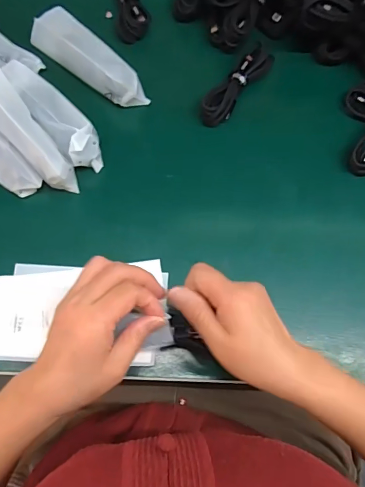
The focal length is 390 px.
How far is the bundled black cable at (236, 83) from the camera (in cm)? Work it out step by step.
Edges: (202, 122), (270, 54)
Real span ~ 11.0 cm
Span in the image = sqrt((270 - 202)**2 + (122 - 54)**2) = 96 px
Depth = focal length * real span / span in the image = 390 * 11.0 / 96 = 44.7 cm
